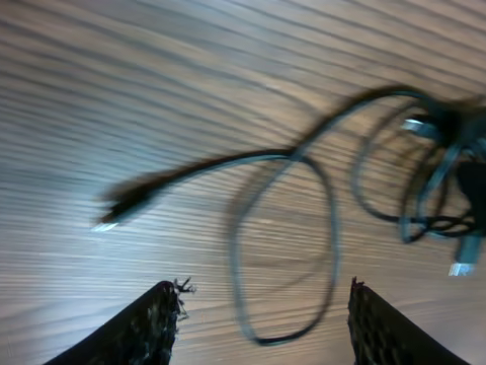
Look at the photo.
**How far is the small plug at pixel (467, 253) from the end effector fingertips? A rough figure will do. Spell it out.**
Nineteen centimetres.

